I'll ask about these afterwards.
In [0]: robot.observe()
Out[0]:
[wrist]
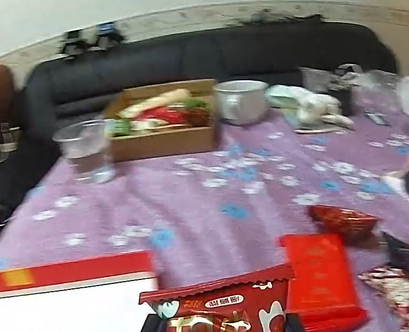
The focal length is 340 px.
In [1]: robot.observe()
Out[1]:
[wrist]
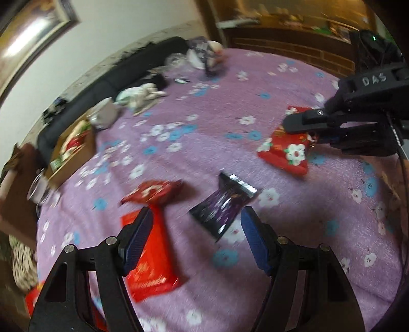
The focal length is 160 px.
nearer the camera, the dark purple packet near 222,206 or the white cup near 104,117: The dark purple packet
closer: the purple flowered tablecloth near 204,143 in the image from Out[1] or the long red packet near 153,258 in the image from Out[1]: The long red packet
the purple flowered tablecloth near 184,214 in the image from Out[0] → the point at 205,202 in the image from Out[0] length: 3.0 cm
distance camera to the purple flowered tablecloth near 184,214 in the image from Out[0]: 36.0 cm
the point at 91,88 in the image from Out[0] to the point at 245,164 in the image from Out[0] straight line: 125.7 cm
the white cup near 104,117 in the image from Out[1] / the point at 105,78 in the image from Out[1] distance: 107.9 cm
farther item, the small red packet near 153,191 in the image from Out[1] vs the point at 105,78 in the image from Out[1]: The point at 105,78 in the image from Out[1]
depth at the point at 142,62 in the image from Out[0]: 150.7 cm
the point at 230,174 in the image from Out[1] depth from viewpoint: 18.0 cm
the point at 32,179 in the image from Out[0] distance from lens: 129.1 cm
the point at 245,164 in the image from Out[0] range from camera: 44.5 cm
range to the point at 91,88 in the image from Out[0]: 150.2 cm
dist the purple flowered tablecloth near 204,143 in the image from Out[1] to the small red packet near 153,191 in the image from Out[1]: 10.5 cm
